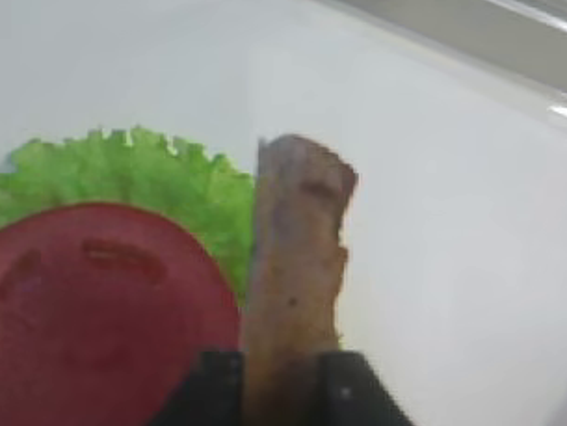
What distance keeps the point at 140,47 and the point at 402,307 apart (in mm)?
117

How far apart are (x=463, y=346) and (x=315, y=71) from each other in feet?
0.327

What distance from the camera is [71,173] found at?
256 millimetres

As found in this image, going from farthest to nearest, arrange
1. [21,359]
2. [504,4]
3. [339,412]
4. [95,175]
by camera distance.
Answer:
1. [504,4]
2. [95,175]
3. [21,359]
4. [339,412]

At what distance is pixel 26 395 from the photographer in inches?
9.24

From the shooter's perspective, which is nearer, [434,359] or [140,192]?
[140,192]

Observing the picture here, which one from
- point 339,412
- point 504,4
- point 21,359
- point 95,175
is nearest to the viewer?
point 339,412

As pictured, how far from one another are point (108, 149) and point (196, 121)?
1.42 inches

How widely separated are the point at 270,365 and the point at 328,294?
1.4 cm

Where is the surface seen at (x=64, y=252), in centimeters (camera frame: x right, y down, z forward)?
(-5.9, 1.1, 24.4)

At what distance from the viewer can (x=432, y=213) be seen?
289 mm

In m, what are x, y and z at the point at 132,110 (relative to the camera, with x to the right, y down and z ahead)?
(-0.047, -0.032, 0.285)

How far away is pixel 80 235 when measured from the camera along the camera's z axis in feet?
0.808

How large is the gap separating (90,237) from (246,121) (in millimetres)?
68

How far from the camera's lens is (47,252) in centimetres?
24.4

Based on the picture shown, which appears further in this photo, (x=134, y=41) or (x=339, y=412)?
(x=134, y=41)

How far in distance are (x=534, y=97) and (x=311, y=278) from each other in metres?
0.193

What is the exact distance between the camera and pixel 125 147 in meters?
0.261

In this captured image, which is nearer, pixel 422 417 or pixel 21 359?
pixel 21 359

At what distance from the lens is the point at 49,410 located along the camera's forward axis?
23.5cm

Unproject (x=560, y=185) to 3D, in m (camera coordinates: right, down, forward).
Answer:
(0.090, -0.009, 0.296)

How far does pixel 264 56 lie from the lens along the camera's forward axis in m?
0.293

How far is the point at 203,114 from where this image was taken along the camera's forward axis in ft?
0.942
